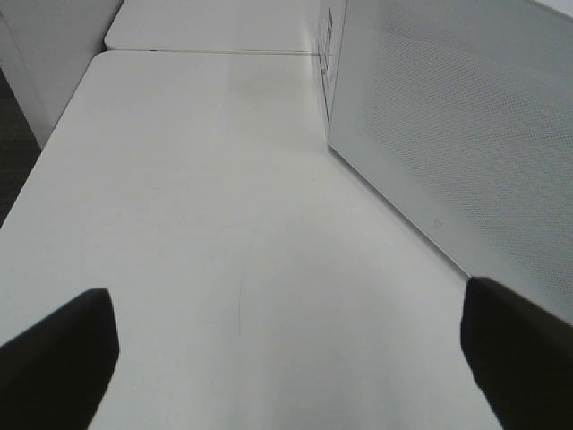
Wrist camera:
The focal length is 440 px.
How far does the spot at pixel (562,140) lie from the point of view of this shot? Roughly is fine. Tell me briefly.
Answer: Roughly 276 mm from the viewpoint.
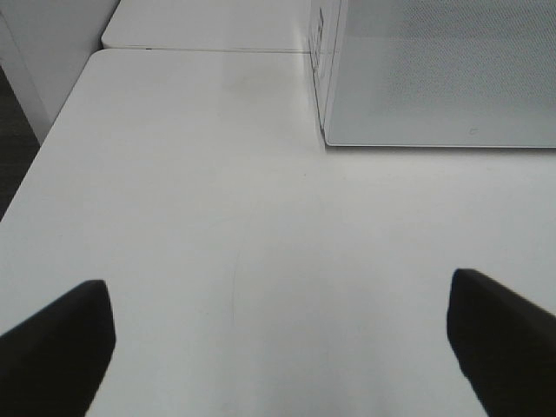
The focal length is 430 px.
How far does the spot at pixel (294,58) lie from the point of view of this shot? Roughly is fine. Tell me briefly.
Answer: Roughly 692 mm from the viewpoint.
